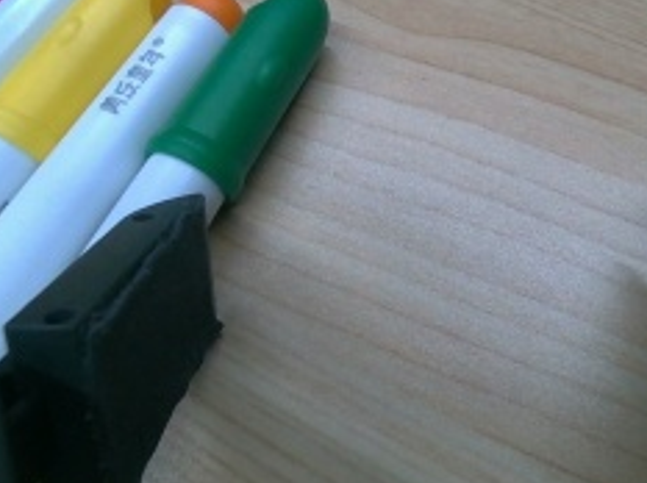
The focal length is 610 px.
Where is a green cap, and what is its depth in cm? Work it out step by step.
Position in the image: (226, 120)
Edges: (214, 58), (287, 104)
Span in the image = sqrt((287 - 214)^2 + (104 - 58)^2) = 86 px
True span: about 1.5 cm
Depth = focal length * true span / span in the image = 610 * 1.5 / 86 = 10.6 cm
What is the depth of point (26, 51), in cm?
11.0
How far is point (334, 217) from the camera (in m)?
0.112
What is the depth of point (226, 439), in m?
0.094
